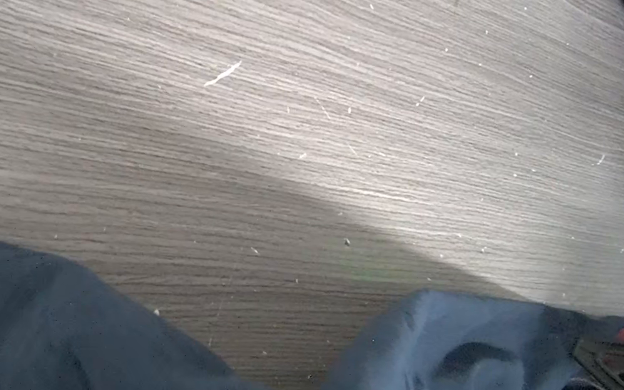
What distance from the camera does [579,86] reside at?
0.441m

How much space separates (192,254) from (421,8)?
214 millimetres

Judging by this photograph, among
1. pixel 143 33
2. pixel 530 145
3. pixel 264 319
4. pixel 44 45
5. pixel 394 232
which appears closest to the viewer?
pixel 44 45

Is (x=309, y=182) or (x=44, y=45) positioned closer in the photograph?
(x=44, y=45)

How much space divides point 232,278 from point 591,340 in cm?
24.5

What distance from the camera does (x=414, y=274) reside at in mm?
318

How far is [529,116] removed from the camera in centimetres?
39.8

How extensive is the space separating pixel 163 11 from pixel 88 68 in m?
0.047

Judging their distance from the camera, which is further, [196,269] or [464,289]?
[464,289]

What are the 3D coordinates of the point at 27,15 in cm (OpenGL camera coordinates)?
(-12.0, 7.2, -18.1)

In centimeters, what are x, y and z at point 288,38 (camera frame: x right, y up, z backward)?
(-1.5, 7.9, -26.7)

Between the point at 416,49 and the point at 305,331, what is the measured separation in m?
0.179

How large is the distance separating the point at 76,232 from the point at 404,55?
225 millimetres

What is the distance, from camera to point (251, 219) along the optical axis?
0.808 ft

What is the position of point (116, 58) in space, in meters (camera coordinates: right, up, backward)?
(-0.089, 0.059, -0.205)

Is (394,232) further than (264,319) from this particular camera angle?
Yes

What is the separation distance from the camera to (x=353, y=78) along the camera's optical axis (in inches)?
11.62

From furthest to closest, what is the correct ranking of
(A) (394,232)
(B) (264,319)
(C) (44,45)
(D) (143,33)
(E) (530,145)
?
(E) (530,145), (A) (394,232), (B) (264,319), (D) (143,33), (C) (44,45)

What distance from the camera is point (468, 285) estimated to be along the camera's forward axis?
1.137ft

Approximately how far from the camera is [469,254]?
350 millimetres

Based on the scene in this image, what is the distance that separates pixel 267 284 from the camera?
25.1 cm

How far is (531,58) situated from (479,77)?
0.062 metres

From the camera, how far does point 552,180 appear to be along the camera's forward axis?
1.352ft
